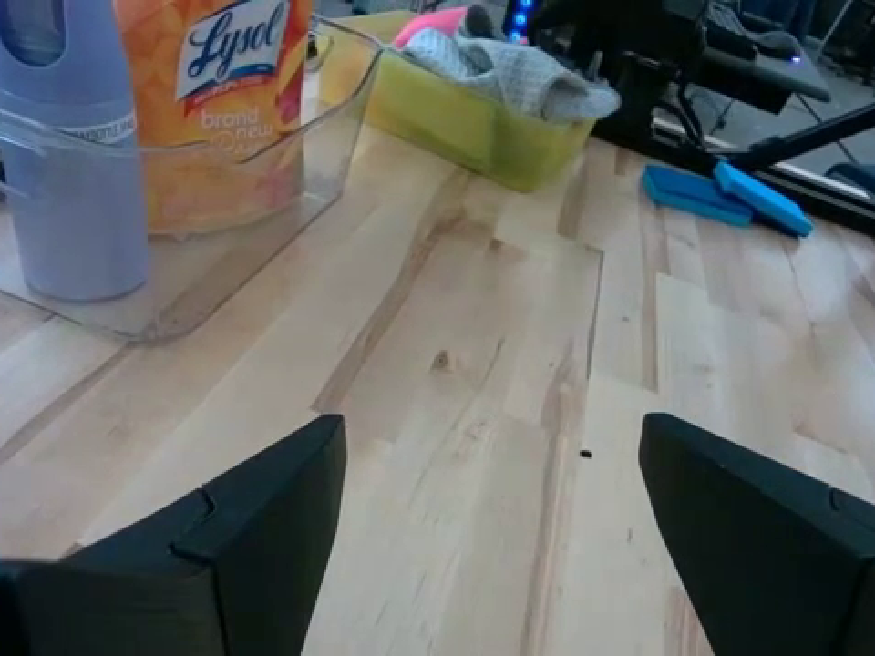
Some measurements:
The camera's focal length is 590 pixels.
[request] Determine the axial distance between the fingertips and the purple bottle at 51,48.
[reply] about 148 millimetres
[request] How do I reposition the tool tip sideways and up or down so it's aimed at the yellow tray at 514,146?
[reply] right 48 millimetres / up 33 millimetres
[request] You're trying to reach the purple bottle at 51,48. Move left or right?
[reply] left
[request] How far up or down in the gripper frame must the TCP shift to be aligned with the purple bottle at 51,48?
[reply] up 81 millimetres
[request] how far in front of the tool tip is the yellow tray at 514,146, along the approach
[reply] about 431 millimetres
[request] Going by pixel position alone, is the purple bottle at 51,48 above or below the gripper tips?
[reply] above
